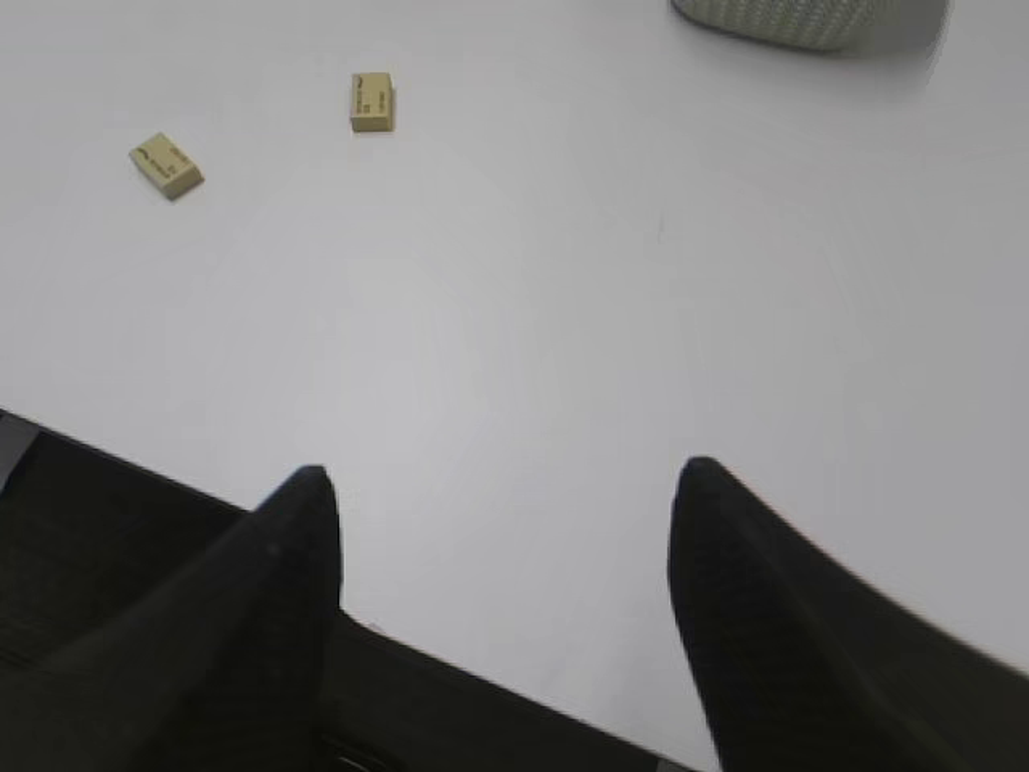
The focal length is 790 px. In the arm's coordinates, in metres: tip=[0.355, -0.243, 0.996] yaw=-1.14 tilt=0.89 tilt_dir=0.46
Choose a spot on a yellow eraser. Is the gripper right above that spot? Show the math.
Yellow eraser: pixel (158, 160)
Going straight down, the gripper lands at: (524, 661)
Error right in the picture ≈ -0.181 m
Error up in the picture ≈ 0.244 m
Picture right, in the arm's axes = (cos(yaw), sin(yaw)) = (cos(-1.14), sin(-1.14)) = (0.418, -0.909)
Picture up, in the arm's axes = (-sin(yaw), cos(yaw)) = (0.909, 0.418)
Move = error right · picture right + error up · picture up = -0.181 · (0.418, -0.909) + 0.244 · (0.909, 0.418) = (0.146, 0.267) m
Target = tip + move = (0.355, -0.243) + (0.146, 0.267) = (0.501, 0.024) m
Distance to move = √(0.146² + 0.267²) = 0.304 m
Lined up (within 0.02 m)? 0.304 ≥ 0.02, so no
